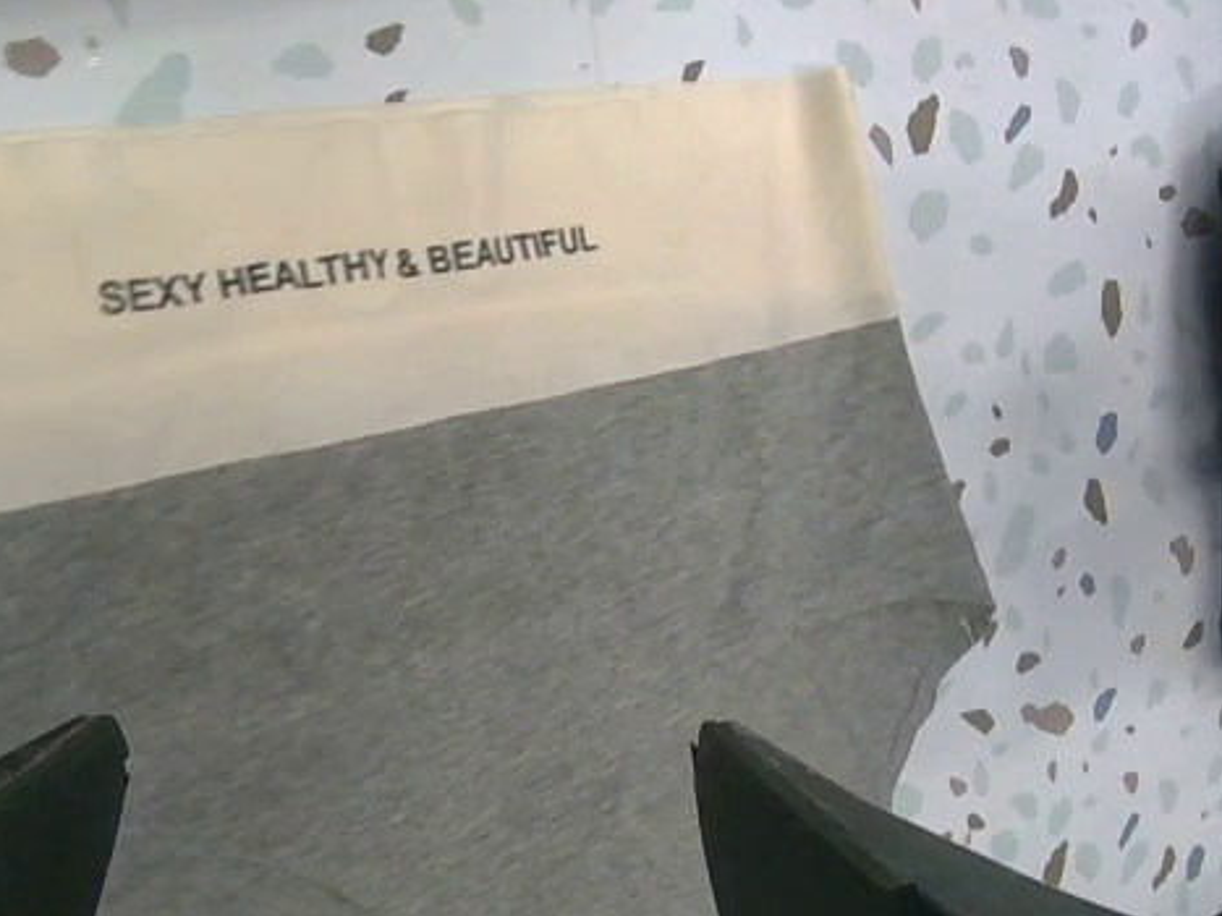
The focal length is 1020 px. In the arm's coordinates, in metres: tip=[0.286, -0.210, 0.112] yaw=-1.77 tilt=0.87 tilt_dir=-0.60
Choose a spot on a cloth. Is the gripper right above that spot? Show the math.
Cloth: at (409, 459)
Going straight down, the gripper lands at: (244, 650)
Error right in the image ≈ 0.042 m
Error up in the image ≈ 0.046 m
Image right, in the arm's axes = (cos(yaw), sin(yaw)) = (cos(-1.77), sin(-1.77)) = (-0.198, -0.980)
Image up, in the arm's axes = (-sin(yaw), cos(yaw)) = (0.980, -0.198)
Move = error right · image right + error up · image up = 0.042 · (-0.198, -0.980) + 0.046 · (0.980, -0.198) = (0.037, -0.050) m
Target = tip + move = (0.286, -0.210) + (0.037, -0.050) = (0.323, -0.260) m
Distance to move = √(0.037² + (-0.050)²) = 0.062 m
Lined up (within 0.02 m)? 0.062 ≥ 0.02, so no
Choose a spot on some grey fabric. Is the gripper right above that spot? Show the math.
Grey fabric: at (409, 668)
Going straight down, the gripper lands at: (244, 650)
Error right in the image ≈ 0.042 m
Error up in the image ≈ -0.007 m
Image right, in the arm's axes = (cos(yaw), sin(yaw)) = (cos(-1.77), sin(-1.77)) = (-0.198, -0.980)
Image up, in the arm's axes = (-sin(yaw), cos(yaw)) = (0.980, -0.198)
Move = error right · image right + error up · image up = 0.042 · (-0.198, -0.980) + (-0.007) · (0.980, -0.198) = (-0.015, -0.040) m
Target = tip + move = (0.286, -0.210) + (-0.015, -0.040) = (0.271, -0.250) m
Distance to move = √((-0.015)² + (-0.040)²) = 0.043 m
Lined up (within 0.02 m)? 0.043 ≥ 0.02, so no
